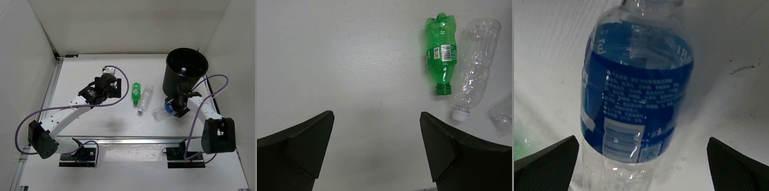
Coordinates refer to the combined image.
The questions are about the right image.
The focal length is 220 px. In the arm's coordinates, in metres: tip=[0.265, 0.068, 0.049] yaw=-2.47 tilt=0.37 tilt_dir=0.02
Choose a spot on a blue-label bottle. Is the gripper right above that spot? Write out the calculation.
Blue-label bottle: pixel (635, 103)
Going straight down, the gripper lands at: (642, 142)
Gap right in the picture ~ 0.003 m
Gap up in the picture ~ 0.045 m
Picture right, in the arm's axes = (cos(yaw), sin(yaw)) = (cos(-2.47), sin(-2.47)) = (-0.783, -0.622)
Picture up, in the arm's axes = (-sin(yaw), cos(yaw)) = (0.622, -0.783)
Move = gap right * picture right + gap up * picture up = 0.003 * (-0.783, -0.622) + 0.045 * (0.622, -0.783) = (0.026, -0.037) m
Target = tip + move = (0.265, 0.068) + (0.026, -0.037) = (0.291, 0.031) m
Distance to move = sqrt(0.026**2 + (-0.037)**2) = 0.045 m
Lined up (within 0.02 m)? 0.045 >= 0.02, so no
